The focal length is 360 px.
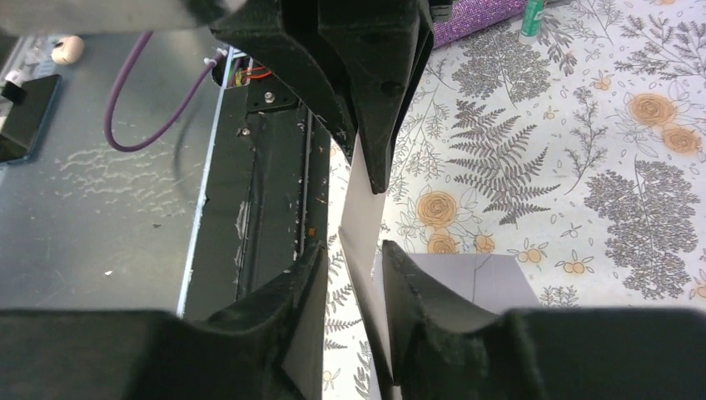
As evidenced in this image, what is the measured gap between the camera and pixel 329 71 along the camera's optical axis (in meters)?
0.12

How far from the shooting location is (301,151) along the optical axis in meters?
0.43

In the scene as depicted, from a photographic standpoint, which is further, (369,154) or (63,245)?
(63,245)

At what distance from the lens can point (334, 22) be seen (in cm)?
8.4

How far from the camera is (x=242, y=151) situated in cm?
44.3

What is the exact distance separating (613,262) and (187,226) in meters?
0.43

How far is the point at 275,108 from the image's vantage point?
1.502 feet

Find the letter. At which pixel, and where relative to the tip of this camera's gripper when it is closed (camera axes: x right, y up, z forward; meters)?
(362, 220), offset (0.004, 0.010, 0.025)

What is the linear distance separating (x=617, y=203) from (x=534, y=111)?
124 mm

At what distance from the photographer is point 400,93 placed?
12.2cm

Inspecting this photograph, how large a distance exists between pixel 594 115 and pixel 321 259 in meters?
0.37

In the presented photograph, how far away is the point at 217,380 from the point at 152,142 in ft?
1.57

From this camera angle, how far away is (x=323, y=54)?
11.0 cm

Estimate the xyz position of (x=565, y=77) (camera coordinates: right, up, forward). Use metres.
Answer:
(0.231, 0.140, 0.394)

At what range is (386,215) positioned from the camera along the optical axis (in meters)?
0.37

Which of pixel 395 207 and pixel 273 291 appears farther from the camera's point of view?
pixel 395 207

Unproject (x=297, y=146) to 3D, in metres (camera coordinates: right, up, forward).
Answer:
(-0.070, 0.069, 0.431)

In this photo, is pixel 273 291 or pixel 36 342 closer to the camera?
pixel 36 342
